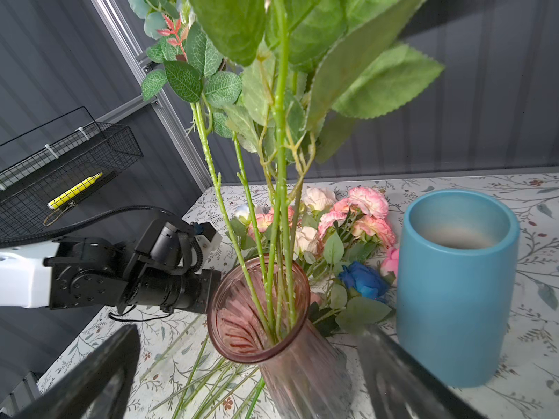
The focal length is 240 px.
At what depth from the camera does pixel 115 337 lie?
76 mm

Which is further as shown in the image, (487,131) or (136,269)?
(487,131)

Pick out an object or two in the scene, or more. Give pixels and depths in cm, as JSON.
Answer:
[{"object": "vase", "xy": [308, 370], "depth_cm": 24.4}, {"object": "dark blue rose", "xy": [362, 279], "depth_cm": 36.9}]

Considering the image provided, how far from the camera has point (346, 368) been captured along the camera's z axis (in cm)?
34.9

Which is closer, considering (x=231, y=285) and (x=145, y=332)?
(x=231, y=285)

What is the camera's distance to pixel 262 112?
150mm

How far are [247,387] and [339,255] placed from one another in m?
0.25

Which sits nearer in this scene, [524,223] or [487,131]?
[524,223]

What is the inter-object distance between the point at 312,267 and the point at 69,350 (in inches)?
25.16

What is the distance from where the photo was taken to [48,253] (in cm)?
23.6

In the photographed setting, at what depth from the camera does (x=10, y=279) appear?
20.6 centimetres

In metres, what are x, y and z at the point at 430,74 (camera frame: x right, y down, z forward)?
(0.064, -0.054, 0.108)

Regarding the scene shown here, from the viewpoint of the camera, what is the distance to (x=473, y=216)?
23.4cm

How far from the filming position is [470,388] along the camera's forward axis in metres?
0.30

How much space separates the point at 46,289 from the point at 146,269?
0.10 m

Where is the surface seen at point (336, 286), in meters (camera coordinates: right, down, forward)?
(0.088, 0.115, 0.389)

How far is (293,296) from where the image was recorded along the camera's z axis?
20.7 cm

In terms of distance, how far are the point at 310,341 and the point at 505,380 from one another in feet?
0.77
